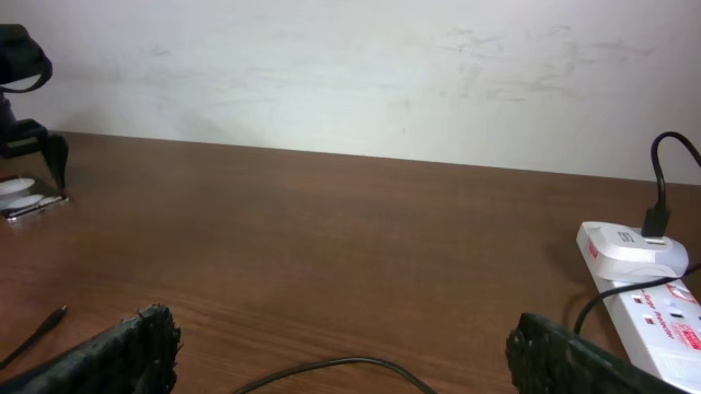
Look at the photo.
the spot at pixel column 139, row 126 depth value (cm): 73.7
more distant: the spot at pixel column 671, row 83 or the spot at pixel column 464, row 301: spot at pixel column 671, row 83
the spot at pixel column 642, row 159 depth (from camera) (cm): 53.2
the spot at pixel column 351, row 240 camera range (cm): 42.1
dist the spot at pixel column 139, row 126 to the spot at pixel column 351, row 240 (cm): 57.5
